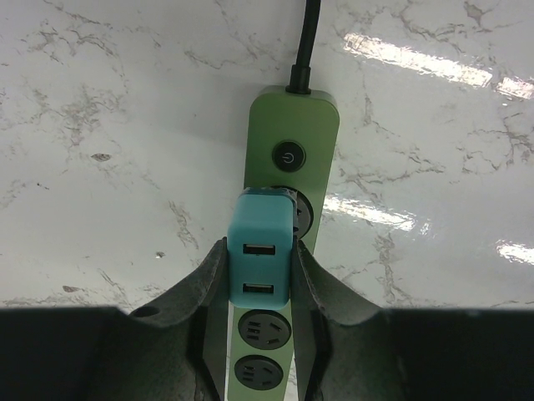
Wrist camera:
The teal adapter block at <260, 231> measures 2.5 centimetres across.
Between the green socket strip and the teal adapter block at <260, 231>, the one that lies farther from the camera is the green socket strip.
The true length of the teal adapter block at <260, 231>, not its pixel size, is 5.2 centimetres.
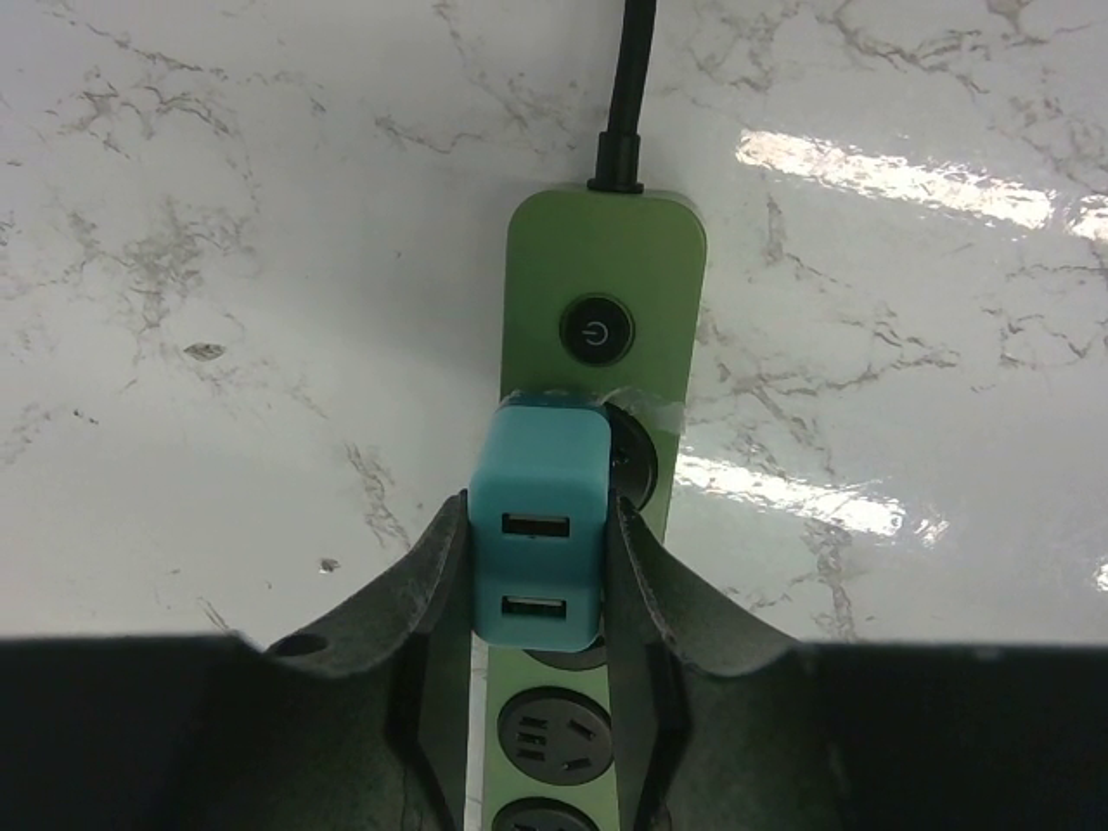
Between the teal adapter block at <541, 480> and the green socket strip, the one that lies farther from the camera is the green socket strip.
